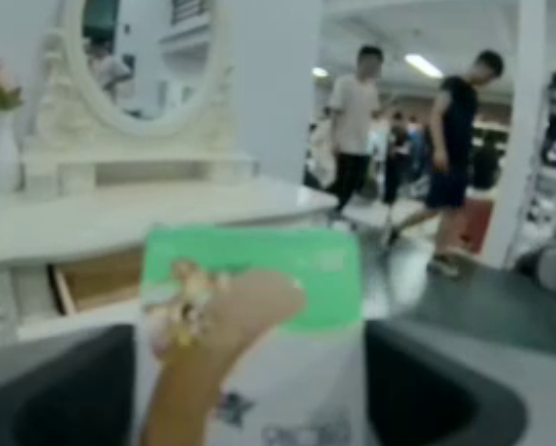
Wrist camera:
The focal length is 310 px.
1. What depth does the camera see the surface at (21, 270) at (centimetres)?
43.7 centimetres
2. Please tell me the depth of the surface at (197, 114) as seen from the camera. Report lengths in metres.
0.971 metres
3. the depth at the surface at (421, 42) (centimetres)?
396.0 centimetres
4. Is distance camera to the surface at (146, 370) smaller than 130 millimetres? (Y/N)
Y
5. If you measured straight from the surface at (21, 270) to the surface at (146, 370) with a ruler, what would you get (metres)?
0.543 metres
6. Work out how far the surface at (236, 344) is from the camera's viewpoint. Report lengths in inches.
3.2 inches
